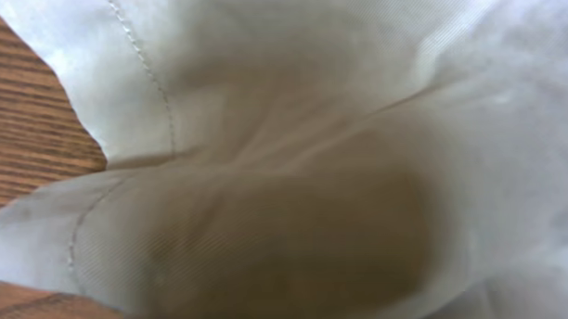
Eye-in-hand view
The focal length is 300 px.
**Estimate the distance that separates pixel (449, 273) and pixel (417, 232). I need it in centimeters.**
2.4 cm.

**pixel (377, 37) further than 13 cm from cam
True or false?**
False.

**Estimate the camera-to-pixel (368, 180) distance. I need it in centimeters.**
9.6 cm.

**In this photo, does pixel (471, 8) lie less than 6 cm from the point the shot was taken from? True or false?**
False.

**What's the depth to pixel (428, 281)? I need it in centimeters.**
10.3 cm.

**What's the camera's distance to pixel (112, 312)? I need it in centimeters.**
10.5 cm.

